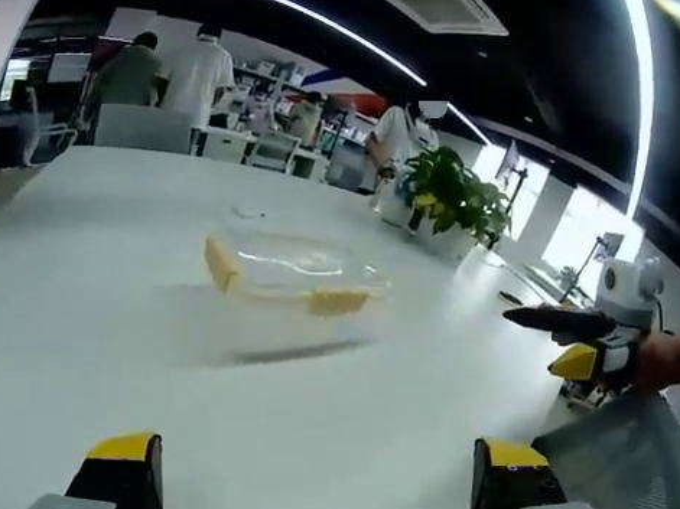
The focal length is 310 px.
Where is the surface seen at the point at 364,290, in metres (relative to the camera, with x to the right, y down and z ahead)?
(0.022, 0.032, 0.274)

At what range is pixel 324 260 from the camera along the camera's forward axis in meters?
0.31

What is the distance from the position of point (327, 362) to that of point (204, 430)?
0.458 feet

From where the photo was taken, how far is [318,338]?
308 mm

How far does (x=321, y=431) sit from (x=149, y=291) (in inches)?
8.30

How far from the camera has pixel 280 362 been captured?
0.824 feet

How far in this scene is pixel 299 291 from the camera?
23.2 cm

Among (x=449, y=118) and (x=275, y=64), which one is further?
(x=449, y=118)

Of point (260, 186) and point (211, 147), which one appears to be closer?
point (260, 186)

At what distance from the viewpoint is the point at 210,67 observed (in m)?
1.87

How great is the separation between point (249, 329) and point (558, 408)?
1.634 feet

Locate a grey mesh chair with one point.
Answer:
[630, 476]

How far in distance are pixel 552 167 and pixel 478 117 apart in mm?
1789

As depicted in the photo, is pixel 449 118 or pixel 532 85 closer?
pixel 532 85

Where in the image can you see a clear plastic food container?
[289,274]

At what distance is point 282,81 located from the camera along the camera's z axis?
535.7 centimetres

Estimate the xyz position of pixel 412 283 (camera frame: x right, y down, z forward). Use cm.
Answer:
(14.3, 5.5, 59.4)

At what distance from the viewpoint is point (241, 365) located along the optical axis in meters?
0.23

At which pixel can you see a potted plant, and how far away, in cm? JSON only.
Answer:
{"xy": [446, 188], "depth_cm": 87.4}

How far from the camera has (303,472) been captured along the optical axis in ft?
0.53

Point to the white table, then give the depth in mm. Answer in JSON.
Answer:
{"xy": [96, 361], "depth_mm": 162}
